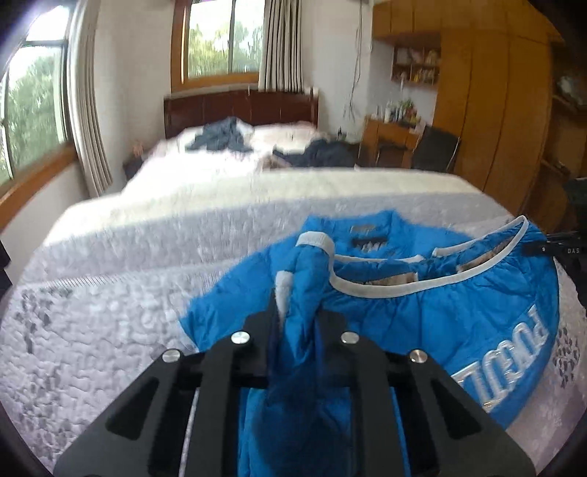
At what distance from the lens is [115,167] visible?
1.573 meters

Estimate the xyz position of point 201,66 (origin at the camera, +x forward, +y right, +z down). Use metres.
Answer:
(1.783, -1.036, -1.963)

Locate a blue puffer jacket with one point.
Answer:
(433, 312)

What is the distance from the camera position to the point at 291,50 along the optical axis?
179.8 cm

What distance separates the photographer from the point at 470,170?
1305 mm

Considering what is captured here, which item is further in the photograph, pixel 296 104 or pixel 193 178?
pixel 296 104

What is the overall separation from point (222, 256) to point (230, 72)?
2581mm

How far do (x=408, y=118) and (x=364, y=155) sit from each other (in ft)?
2.739

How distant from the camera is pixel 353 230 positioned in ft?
1.137

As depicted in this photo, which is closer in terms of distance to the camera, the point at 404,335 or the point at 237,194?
the point at 404,335

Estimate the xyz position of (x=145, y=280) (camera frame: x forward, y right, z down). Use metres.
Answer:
(0.256, -0.204, 0.051)

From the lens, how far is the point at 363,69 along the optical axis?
2138 mm

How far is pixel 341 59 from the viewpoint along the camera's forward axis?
6.636 feet

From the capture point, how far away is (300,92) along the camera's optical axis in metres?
2.137

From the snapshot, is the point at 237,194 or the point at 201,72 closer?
the point at 237,194

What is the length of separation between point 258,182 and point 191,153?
60.94 inches

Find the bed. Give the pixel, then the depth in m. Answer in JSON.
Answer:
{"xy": [110, 330], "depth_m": 0.189}

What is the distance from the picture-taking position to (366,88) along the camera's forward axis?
2303 millimetres

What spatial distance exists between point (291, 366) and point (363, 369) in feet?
0.144
